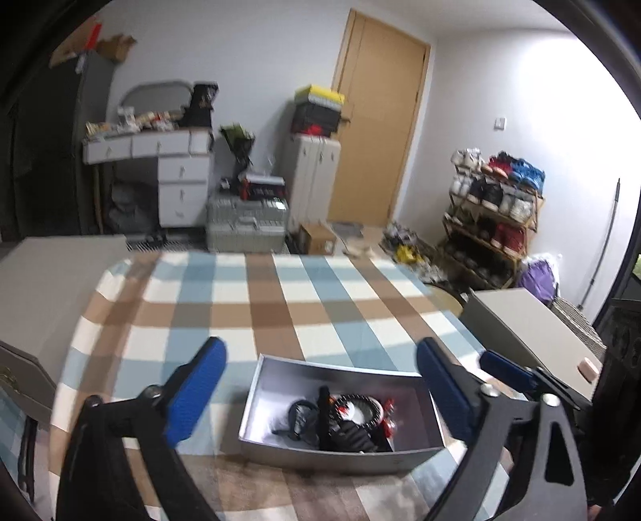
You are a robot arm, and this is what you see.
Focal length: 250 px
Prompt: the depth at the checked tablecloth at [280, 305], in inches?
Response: Roughly 16 inches

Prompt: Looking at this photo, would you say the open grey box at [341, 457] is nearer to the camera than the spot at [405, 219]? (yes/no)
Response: Yes

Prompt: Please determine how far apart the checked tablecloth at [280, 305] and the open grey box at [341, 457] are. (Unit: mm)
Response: Roughly 287 millimetres

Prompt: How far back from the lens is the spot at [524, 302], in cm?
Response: Roughly 51 centimetres

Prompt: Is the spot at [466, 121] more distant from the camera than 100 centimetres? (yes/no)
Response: Yes

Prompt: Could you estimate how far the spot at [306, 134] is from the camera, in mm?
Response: Roughly 1461 millimetres

